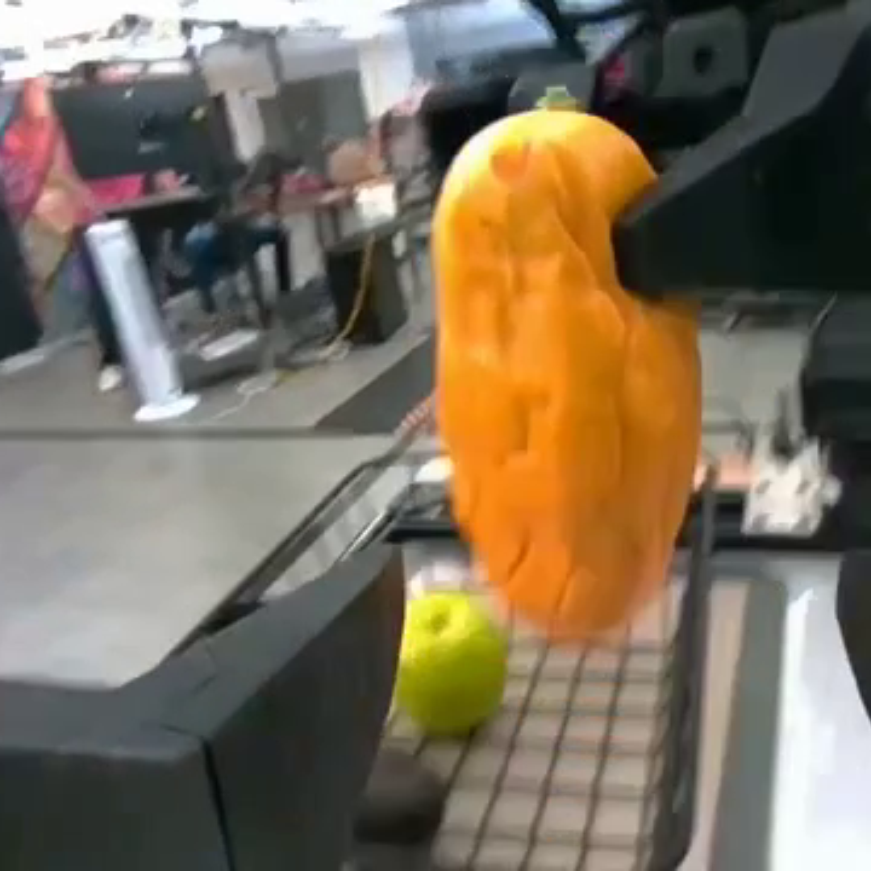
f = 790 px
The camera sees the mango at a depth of 133mm.
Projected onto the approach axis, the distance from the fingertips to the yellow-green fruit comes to 250mm.
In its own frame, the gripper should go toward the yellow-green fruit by 64mm to the left and 196mm down.
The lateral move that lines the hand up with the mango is 9mm to the left.
